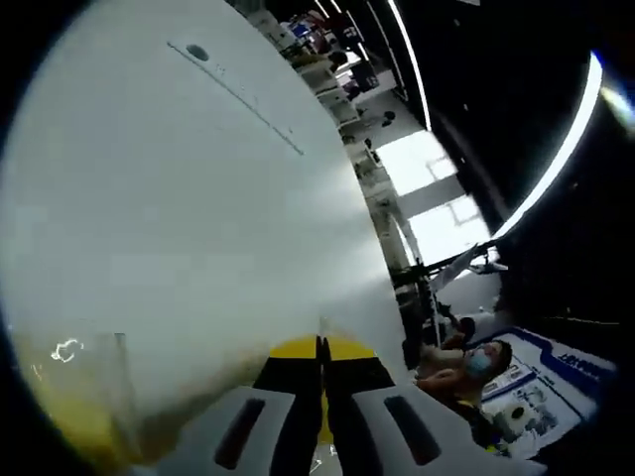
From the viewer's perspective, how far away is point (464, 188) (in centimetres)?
410.5

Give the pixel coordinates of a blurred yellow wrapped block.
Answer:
[74, 422]

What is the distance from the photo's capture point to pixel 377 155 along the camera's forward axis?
483.2cm

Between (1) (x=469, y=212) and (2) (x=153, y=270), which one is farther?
(1) (x=469, y=212)

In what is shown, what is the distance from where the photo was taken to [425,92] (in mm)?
3515

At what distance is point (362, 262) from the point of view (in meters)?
0.435

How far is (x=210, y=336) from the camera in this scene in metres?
0.103

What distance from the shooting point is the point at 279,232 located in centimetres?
20.9

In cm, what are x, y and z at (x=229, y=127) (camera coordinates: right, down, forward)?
(-9.8, -11.8, 18.7)

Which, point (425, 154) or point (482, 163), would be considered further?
point (425, 154)

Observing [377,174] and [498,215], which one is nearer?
[498,215]

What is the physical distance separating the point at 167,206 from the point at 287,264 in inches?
4.89

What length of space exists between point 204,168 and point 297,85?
1.945 feet

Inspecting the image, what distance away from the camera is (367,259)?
1.566 ft

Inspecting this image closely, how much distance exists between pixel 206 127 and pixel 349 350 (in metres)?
0.206

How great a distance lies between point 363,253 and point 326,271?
0.214 m

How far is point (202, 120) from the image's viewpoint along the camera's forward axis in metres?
0.150

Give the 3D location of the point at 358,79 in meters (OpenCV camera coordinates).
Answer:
(0.592, -2.549, 2.645)
